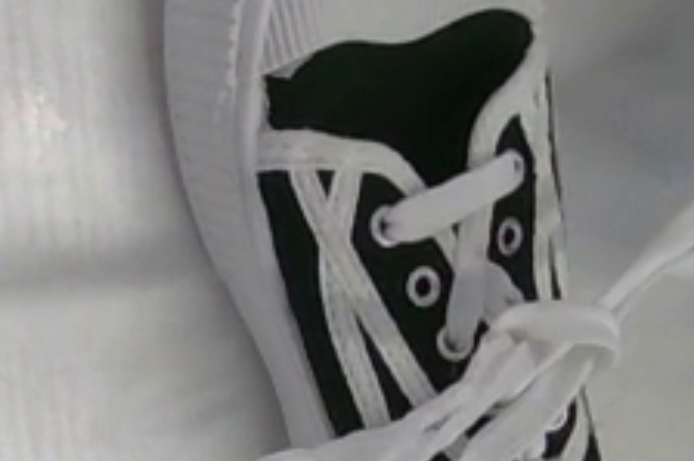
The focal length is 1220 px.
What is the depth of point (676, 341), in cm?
40.5
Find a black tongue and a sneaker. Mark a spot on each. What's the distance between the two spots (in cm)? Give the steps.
Black tongue: at (416, 94), depth ~ 27.0 cm
Sneaker: at (354, 17), depth ~ 25.5 cm
Gap in the image plane ~ 1.9 cm
Depth gap = 27.0 - 25.5 = 1.5 cm
Total distance = sqrt(gap in the image plane**2 + depth gap**2) = sqrt(1.9**2 + 1.5**2) = 2.4 cm
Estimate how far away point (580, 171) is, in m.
0.359
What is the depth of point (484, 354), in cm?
25.0
